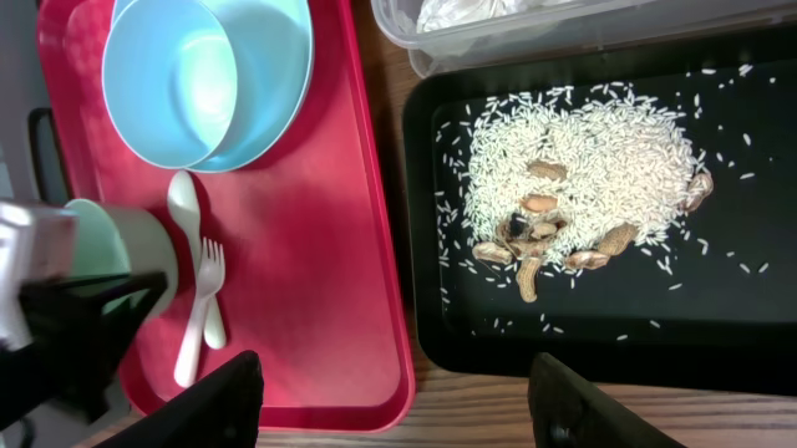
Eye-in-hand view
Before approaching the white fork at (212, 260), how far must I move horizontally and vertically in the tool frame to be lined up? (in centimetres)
Move the gripper 15.5 centimetres left and 9.8 centimetres down.

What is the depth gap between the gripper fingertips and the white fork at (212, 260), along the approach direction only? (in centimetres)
Looks like 22.2 centimetres.

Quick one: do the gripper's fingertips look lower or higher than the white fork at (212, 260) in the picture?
In the picture, the gripper's fingertips appear lower than the white fork at (212, 260).

